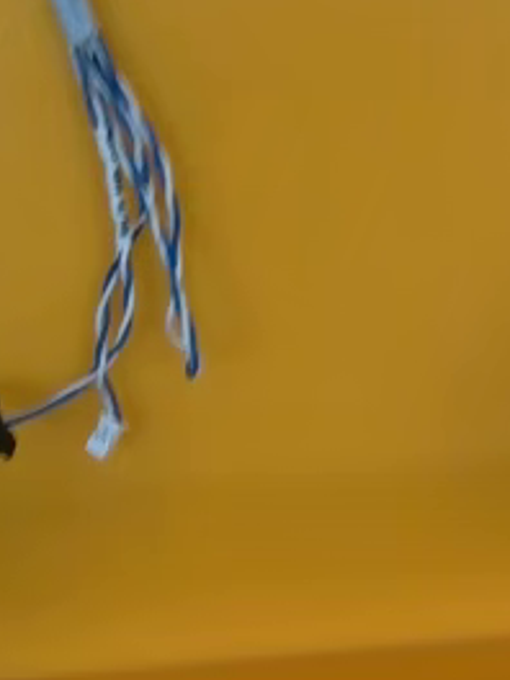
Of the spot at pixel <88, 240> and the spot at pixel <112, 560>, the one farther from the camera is the spot at pixel <112, 560>.
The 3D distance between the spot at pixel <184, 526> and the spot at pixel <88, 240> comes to 6.6 cm.
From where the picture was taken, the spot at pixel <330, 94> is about 18.0 cm away.
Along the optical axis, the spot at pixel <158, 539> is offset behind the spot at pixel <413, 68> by 4.4 cm.
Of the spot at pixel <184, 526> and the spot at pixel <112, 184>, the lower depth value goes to the spot at pixel <112, 184>.
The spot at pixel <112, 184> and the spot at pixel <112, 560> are 8.5 cm apart.
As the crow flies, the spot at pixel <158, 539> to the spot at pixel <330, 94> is 10.2 cm.
